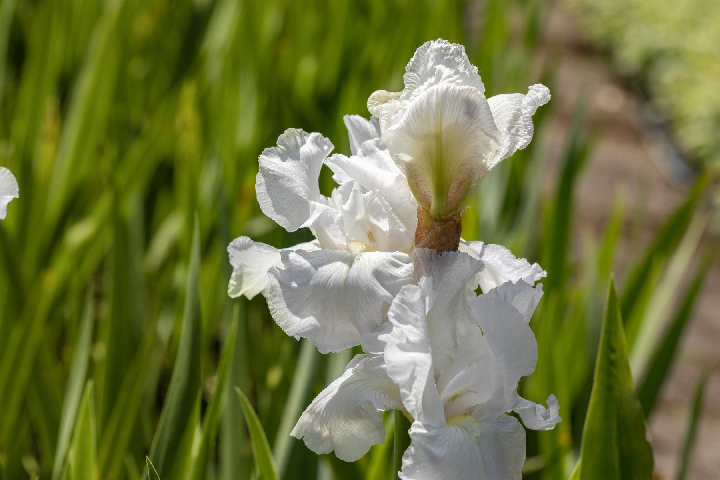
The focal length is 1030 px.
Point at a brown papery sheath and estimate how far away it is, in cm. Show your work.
Position in the image: (438, 232)
Edge pixels: (415, 229), (459, 234)
Span in the image = sqrt((459 - 415)**2 + (234 - 229)**2) = 44 px
Actual span ~ 1.7 cm
Depth = focal length * actual span / span in the image = 1030 * 1.7 / 44 = 39.8 cm
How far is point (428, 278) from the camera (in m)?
0.38
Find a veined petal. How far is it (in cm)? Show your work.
Position in the image: (335, 293)
Edge pixels: (271, 310), (412, 271)
Span in the image = sqrt((412 - 271)**2 + (310 - 271)**2) = 146 px
Actual span ~ 5.6 cm
Depth = focal length * actual span / span in the image = 1030 * 5.6 / 146 = 39.5 cm
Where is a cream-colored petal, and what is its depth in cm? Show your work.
Position in the image: (443, 144)
Edge pixels: (431, 213), (454, 85)
Span in the image = sqrt((454 - 431)**2 + (213 - 85)**2) = 130 px
Actual span ~ 5.0 cm
Depth = focal length * actual span / span in the image = 1030 * 5.0 / 130 = 39.6 cm
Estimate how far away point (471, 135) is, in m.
0.40
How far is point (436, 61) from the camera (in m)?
0.40
